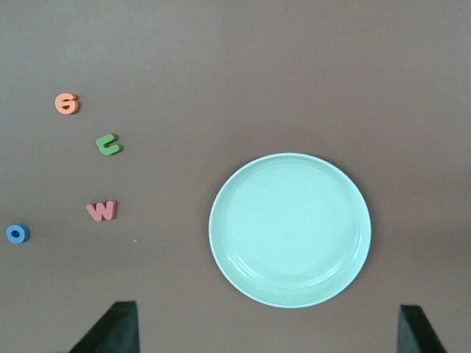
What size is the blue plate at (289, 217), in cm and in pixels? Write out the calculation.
Physical size: about 19.8 cm
Opposite edges: (209, 230), (370, 230)
Size in the image = 370 - 209 = 161 px
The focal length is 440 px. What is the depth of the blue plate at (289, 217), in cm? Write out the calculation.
Distance = focal length * physical size / size in the image = 440 * 19.8 / 161 = 54.1 cm
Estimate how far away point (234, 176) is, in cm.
53.2
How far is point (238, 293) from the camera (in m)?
0.581
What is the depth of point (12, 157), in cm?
56.0
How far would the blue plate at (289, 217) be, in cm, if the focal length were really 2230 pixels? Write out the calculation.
Distance = focal length * physical size / size in the image = 2230 * 19.8 / 161 = 274.2 cm
